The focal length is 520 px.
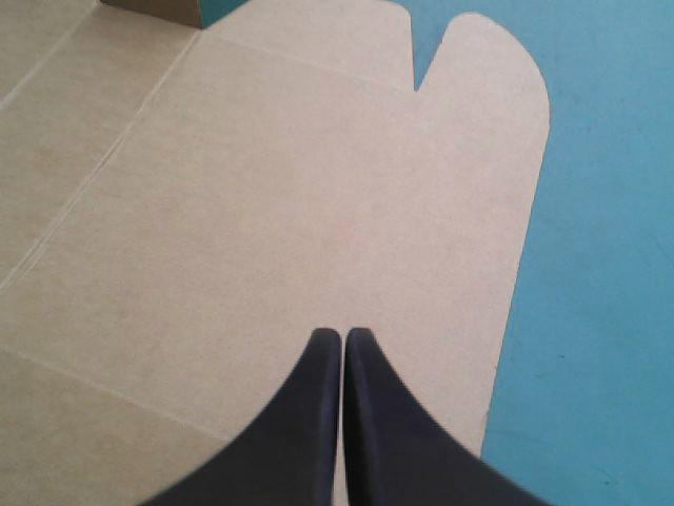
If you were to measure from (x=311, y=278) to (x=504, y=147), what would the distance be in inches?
6.78

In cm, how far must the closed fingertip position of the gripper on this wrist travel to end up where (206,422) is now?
17.9

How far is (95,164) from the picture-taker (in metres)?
0.354

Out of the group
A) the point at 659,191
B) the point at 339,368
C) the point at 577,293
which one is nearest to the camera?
the point at 339,368

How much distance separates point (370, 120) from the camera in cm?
38.3

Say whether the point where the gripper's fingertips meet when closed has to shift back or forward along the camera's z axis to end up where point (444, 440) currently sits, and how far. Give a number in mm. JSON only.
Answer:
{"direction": "back", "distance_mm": 46}

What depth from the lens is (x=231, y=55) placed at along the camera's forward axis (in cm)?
41.1

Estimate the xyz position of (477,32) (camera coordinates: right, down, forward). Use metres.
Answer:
(0.118, -0.162, 0.433)

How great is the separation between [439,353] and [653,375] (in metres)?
0.120

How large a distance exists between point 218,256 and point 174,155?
87 millimetres

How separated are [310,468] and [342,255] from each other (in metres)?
0.259

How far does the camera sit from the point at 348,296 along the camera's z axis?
1.021 ft

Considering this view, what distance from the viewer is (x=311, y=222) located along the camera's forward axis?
0.337 meters

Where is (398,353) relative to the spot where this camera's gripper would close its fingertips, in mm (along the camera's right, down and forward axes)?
(34, 39, 173)

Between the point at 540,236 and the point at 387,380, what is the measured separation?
0.898 feet

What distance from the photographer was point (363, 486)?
0.215ft

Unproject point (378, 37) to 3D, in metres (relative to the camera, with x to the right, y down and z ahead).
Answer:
(0.035, -0.156, 0.427)

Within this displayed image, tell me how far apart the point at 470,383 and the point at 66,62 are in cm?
36.8

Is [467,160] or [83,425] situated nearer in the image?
[83,425]

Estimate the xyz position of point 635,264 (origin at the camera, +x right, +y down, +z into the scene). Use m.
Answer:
(0.189, 0.022, 0.330)

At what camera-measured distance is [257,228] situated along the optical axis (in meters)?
0.333

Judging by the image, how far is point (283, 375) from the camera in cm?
28.6

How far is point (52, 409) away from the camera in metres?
0.273

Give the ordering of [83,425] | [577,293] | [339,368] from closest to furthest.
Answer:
[339,368], [83,425], [577,293]

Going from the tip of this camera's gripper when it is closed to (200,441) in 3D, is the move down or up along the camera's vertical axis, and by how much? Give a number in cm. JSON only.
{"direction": "down", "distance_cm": 7.7}

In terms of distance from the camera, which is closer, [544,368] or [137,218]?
[544,368]

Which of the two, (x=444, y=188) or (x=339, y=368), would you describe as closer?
(x=339, y=368)
